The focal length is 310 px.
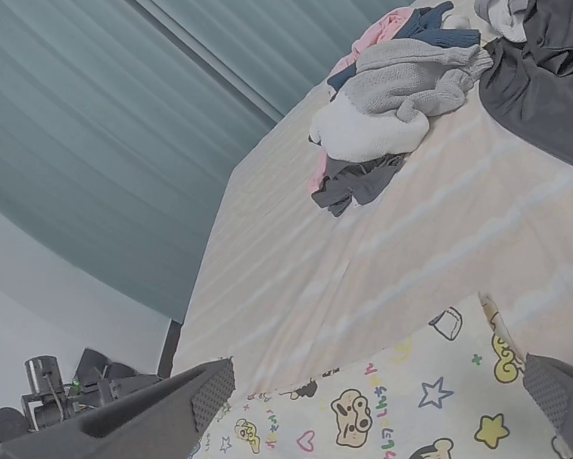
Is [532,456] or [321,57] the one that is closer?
[532,456]

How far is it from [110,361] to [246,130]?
5.287 ft

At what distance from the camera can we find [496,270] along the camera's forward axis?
0.198 m

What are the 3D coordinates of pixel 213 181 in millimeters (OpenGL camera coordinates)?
(-401, 253, -1701)

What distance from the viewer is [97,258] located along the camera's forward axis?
1955 millimetres

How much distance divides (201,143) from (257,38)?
0.585 metres

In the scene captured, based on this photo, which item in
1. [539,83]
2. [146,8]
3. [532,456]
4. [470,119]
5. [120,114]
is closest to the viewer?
[532,456]

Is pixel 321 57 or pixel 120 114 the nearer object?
pixel 321 57

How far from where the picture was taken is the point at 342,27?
3.949 ft

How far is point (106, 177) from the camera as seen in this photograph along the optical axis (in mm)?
1663

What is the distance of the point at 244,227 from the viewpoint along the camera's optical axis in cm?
78.7

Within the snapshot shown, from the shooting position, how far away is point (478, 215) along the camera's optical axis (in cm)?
23.8

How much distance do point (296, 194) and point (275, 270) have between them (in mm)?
181

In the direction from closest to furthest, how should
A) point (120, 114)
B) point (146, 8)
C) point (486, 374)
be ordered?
point (486, 374) → point (146, 8) → point (120, 114)

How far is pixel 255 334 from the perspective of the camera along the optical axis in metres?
0.449

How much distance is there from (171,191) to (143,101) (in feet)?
1.675

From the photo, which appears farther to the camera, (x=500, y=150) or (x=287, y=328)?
(x=287, y=328)

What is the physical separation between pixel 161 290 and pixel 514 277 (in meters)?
2.281

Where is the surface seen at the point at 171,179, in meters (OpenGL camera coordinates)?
(-0.632, 0.263, -1.696)

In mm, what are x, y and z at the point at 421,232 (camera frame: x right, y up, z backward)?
(133, -4, -288)

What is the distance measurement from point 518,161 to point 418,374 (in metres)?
0.208

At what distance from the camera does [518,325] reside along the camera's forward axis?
16.4 cm

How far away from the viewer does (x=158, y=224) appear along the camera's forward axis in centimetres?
187.2
